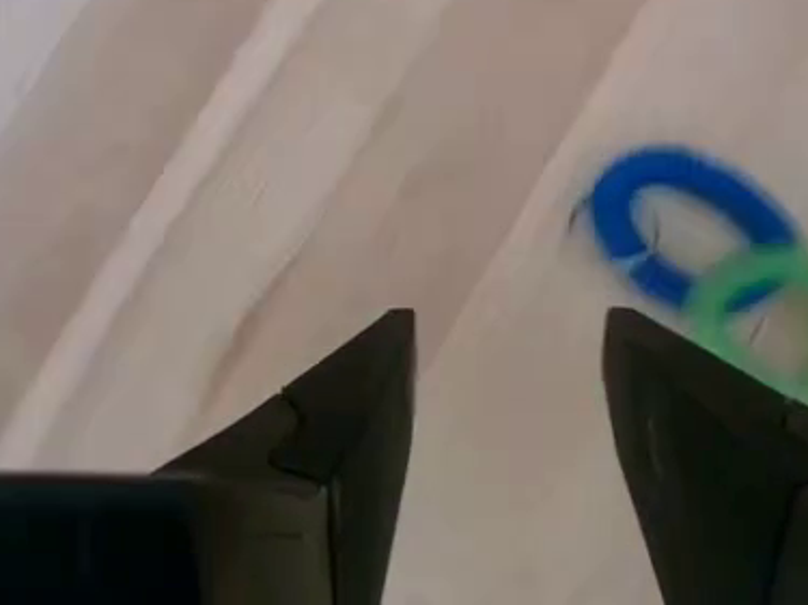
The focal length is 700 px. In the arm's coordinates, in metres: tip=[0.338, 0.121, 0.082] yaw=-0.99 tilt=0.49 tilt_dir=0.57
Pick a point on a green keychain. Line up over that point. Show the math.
Green keychain: at (796, 268)
Spot straight below the gripper: (482, 336)
Error right in the picture: about 0.081 m
Error up in the picture: about 0.018 m
Picture right, in the arm's axes = (cos(yaw), sin(yaw)) = (cos(-0.99), sin(-0.99)) = (0.549, -0.836)
Picture up, in the arm's axes = (-sin(yaw), cos(yaw)) = (0.836, 0.549)
Move = error right * picture right + error up * picture up = 0.081 * (0.549, -0.836) + 0.018 * (0.836, 0.549) = (0.060, -0.058) m
Target = tip + move = (0.338, 0.121) + (0.060, -0.058) = (0.398, 0.063) m
Distance to move = sqrt(0.060^2 + (-0.058)^2) = 0.083 m
Already lined up (within 0.02 m)? 0.083 >= 0.02, so no
